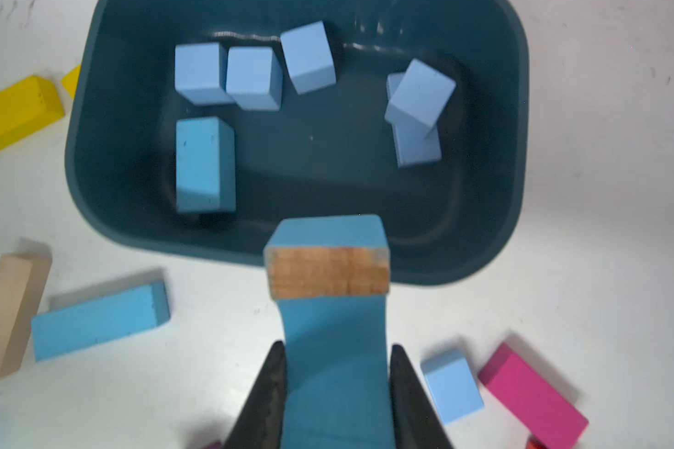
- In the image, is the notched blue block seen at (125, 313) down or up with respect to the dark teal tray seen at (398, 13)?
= down
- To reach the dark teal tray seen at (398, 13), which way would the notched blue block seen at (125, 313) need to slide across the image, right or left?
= right
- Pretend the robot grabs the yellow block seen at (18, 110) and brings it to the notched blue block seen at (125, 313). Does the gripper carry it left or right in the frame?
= right
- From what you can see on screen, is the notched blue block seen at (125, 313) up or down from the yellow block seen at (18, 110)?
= down
